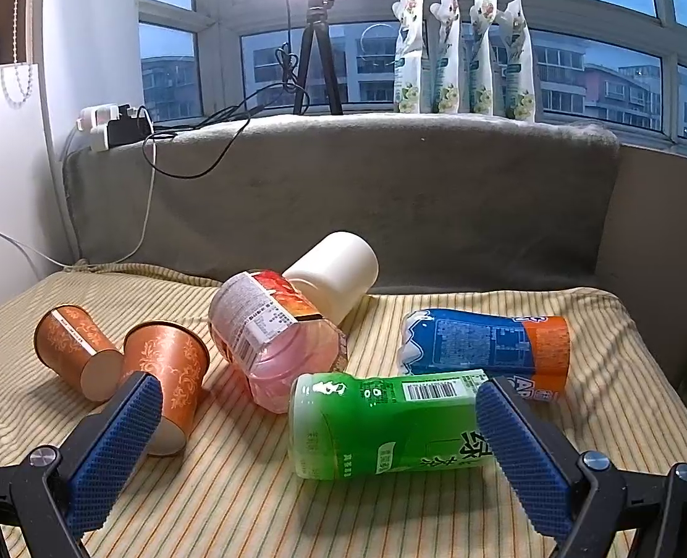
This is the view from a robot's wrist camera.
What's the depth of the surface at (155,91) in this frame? 0.921 meters
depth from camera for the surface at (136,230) 0.524 meters
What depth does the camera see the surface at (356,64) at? 1.095 meters
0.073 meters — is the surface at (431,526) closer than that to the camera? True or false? False
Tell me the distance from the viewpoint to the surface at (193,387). 0.247 meters
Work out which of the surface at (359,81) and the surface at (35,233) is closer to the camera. The surface at (35,233)
